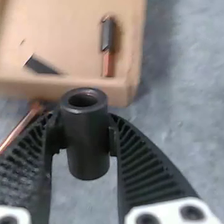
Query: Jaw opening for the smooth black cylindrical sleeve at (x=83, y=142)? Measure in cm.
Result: 1.9
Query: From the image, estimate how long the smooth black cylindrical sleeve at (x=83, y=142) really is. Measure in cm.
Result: 4.3
